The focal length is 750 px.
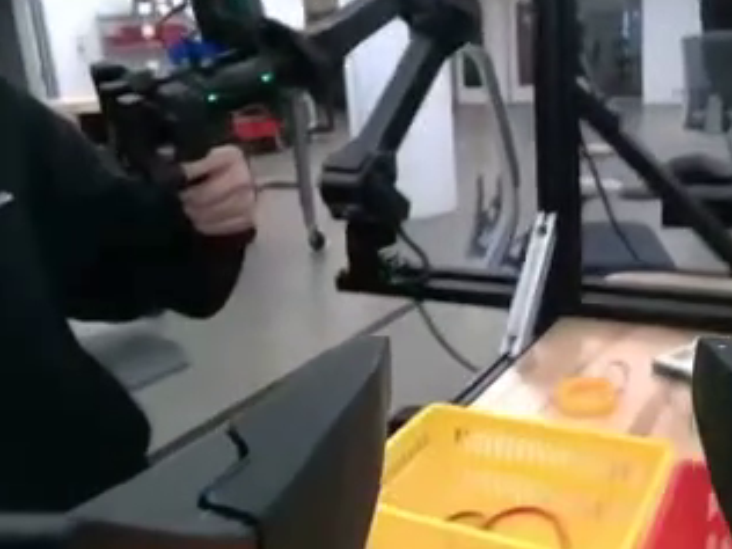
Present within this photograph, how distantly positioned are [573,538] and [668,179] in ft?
1.238

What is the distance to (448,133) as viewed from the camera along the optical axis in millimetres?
4035

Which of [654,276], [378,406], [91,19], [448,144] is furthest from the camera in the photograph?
[91,19]

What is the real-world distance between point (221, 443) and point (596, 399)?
0.531 meters

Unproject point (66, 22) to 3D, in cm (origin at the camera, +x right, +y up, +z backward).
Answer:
(-175.8, 150.7, -466.4)

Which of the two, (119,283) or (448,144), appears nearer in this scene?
(119,283)

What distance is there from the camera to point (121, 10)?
4745mm

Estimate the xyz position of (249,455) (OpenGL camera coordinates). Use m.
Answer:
(-0.010, -0.016, -0.071)

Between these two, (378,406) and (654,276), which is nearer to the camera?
(378,406)

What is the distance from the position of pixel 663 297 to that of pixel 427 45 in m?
0.362

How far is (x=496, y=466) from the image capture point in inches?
17.84

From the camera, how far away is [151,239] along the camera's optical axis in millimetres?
645

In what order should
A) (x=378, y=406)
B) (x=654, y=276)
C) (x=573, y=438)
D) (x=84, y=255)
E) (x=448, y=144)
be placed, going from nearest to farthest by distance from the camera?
(x=378, y=406), (x=573, y=438), (x=84, y=255), (x=654, y=276), (x=448, y=144)

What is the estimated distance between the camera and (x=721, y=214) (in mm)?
961

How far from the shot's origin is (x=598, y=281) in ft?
2.591

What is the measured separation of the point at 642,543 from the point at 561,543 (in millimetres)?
91

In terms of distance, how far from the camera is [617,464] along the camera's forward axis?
40.9 cm

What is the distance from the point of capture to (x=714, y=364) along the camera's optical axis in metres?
0.092

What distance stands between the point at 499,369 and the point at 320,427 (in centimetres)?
58.9

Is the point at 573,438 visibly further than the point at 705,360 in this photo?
Yes

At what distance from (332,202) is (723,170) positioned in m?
0.549

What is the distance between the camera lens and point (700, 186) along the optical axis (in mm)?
979

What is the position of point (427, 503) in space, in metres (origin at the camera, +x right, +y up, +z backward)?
(0.038, -0.135, -0.452)
